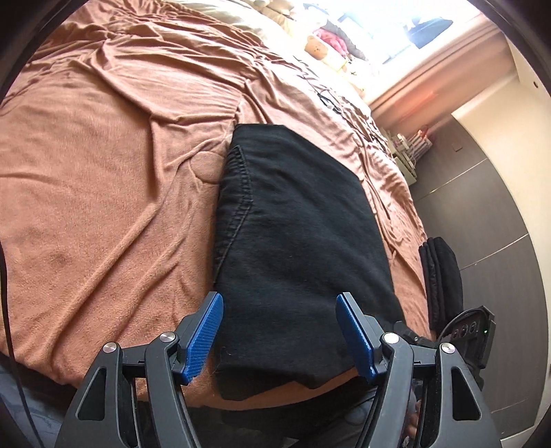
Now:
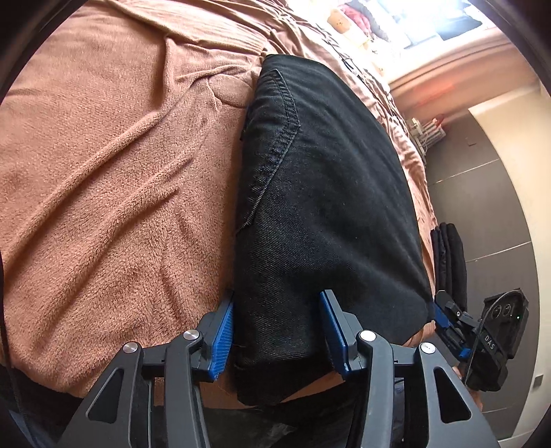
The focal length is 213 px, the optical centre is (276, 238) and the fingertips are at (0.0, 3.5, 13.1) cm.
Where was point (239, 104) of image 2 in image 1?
[215, 180]
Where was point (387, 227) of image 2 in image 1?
[339, 268]
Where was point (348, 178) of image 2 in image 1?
[297, 234]
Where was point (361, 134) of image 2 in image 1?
[318, 187]
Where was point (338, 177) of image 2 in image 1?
[286, 236]
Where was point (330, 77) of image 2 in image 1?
[288, 137]
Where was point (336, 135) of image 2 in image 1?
[287, 198]
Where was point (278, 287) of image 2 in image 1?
[233, 320]
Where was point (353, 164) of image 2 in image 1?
[303, 220]
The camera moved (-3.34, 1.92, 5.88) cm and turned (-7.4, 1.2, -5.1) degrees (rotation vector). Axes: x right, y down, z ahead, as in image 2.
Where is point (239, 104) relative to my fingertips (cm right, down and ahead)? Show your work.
Same point in image 1: (215, 180)
Lens distortion: too large to triangulate
Depth by eye ≈ 16.3 cm
Right of the camera ≈ -3.4 cm
Down from the camera ≈ -12.2 cm
From the fingertips = (right, down, depth) - fingertips = (-3.4, -12.2, 16.3) - (0.0, 3.5, 13.1) = (-3.4, -15.7, 3.2) cm
Between the fingers? no
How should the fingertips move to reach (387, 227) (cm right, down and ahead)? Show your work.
Same point in image 1: (339, 268)
Lens distortion: too large to triangulate
Depth by eye ≈ 16.3 cm
Right of the camera ≈ 9.4 cm
Down from the camera ≈ -0.9 cm
From the fingertips = (right, down, depth) - fingertips = (9.4, -0.9, 16.3) - (0.0, 3.5, 13.1) = (9.4, -4.4, 3.2) cm
Between the fingers? no
